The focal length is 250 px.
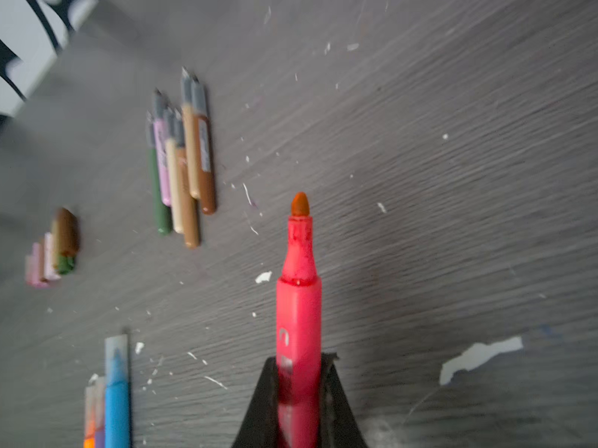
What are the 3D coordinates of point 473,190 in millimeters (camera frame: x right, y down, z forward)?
(77, -14, 110)

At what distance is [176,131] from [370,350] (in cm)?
21.0

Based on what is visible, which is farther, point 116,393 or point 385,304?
point 116,393

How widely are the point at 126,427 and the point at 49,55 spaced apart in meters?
0.65

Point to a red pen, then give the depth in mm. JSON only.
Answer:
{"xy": [299, 302], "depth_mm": 75}

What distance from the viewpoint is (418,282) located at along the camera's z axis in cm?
11.4

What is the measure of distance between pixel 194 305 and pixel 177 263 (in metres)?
0.04

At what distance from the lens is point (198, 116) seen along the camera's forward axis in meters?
0.20

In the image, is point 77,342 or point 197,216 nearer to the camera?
point 197,216

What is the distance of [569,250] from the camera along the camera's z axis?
0.302 ft

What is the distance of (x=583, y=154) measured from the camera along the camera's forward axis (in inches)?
3.73

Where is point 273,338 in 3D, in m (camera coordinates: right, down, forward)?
(-0.015, 0.063, 0.146)

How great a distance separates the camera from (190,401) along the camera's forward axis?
6.66 inches

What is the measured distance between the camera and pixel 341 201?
0.459 feet

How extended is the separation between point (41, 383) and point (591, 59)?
0.50m

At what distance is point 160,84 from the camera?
0.862ft

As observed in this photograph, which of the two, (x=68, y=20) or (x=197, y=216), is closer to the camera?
(x=197, y=216)

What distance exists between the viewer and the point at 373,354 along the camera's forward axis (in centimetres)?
11.8
